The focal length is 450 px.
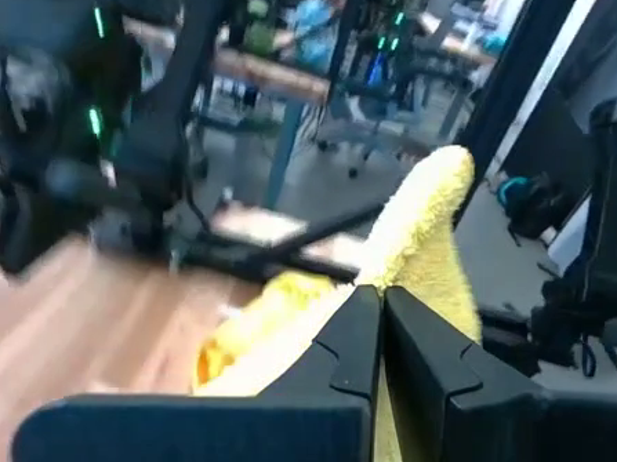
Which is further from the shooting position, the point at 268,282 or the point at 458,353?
the point at 268,282

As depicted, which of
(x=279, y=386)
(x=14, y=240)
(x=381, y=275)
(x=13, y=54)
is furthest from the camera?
(x=14, y=240)

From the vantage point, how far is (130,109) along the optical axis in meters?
0.381

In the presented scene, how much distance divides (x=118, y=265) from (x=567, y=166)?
2.859 metres

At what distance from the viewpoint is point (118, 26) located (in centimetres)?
31.8

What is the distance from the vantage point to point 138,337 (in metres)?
0.518

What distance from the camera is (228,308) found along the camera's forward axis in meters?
0.589

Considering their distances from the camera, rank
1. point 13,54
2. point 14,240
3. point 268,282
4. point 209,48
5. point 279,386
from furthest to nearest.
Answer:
point 268,282 → point 209,48 → point 14,240 → point 13,54 → point 279,386

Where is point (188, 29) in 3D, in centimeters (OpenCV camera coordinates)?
(-12.2, -20.6, 46.7)

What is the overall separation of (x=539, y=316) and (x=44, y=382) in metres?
0.629

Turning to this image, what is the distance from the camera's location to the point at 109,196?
12.57 inches

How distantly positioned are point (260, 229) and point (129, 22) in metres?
0.446

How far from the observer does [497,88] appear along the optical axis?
40.6 cm

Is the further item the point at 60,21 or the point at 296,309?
the point at 296,309

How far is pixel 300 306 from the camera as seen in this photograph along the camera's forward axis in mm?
517

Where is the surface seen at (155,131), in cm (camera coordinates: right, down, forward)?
(-16.4, -10.7, 49.5)

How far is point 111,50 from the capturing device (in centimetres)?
32.4

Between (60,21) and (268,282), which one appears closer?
(60,21)

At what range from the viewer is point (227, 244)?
0.661 m

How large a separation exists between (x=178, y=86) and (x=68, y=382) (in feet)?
1.046

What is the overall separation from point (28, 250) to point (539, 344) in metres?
0.627

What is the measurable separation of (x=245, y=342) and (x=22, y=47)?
1.019 ft

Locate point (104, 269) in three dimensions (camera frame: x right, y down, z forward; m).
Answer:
(-0.259, 0.050, 0.590)
